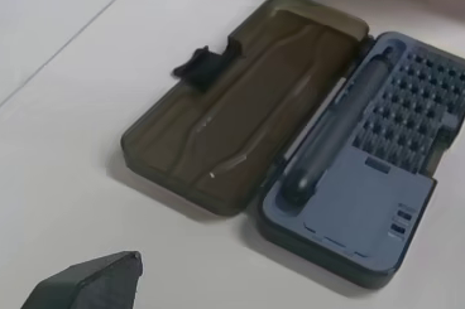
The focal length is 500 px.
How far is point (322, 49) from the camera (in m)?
0.343
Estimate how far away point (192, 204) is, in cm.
26.8
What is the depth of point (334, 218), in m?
0.261
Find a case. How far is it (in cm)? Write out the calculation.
Location: (321, 121)
Edge pixels: (189, 62), (433, 183)
Apparent size = √((433 − 189)² + (183 − 62)²) = 272 px
Physical size ≈ 17.3 cm
Distance = focal length × physical size ÷ apparent size = 500 × 17.3 ÷ 272 = 31.8 cm
